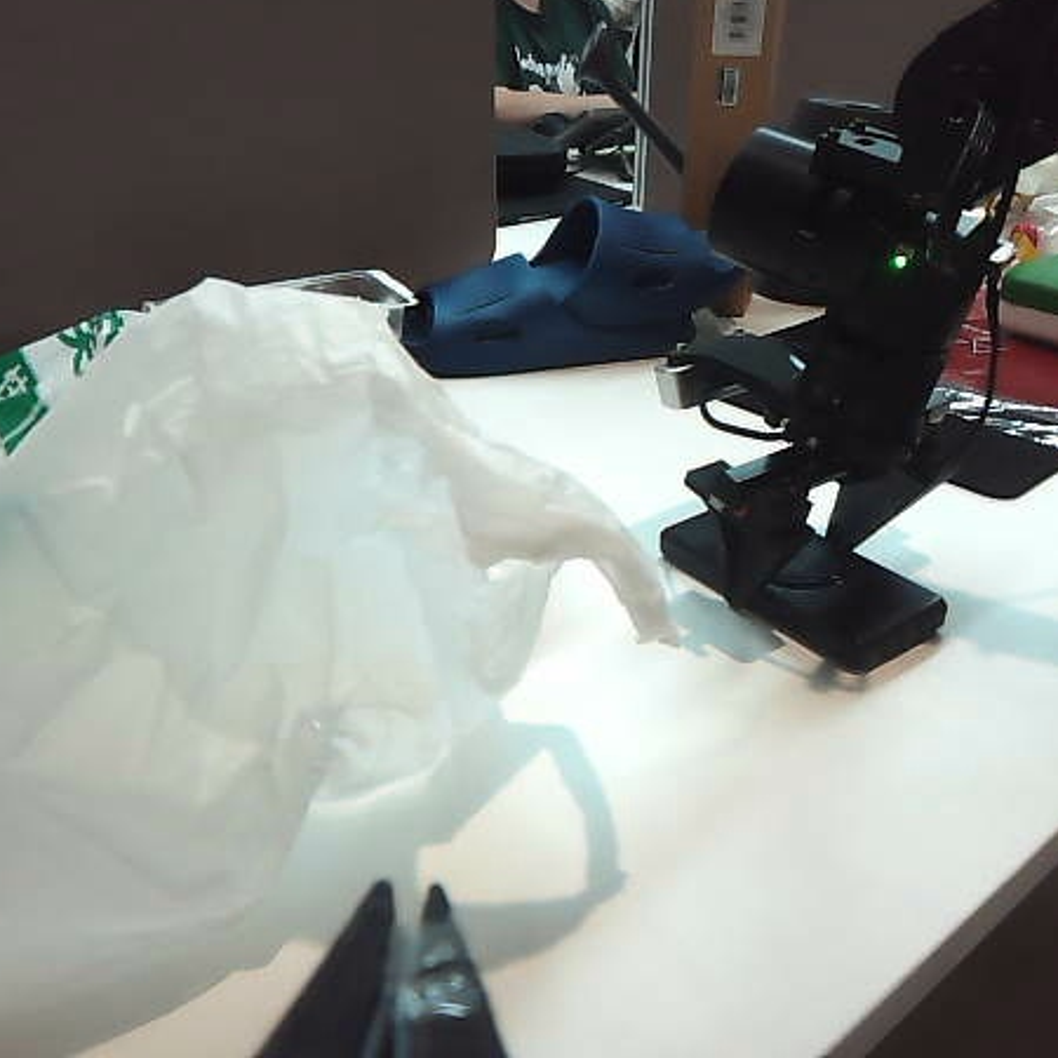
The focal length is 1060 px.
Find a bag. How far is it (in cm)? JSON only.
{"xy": [139, 682], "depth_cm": 31.5}
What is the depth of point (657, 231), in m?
0.87
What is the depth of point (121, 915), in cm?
32.1
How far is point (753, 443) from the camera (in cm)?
73.4
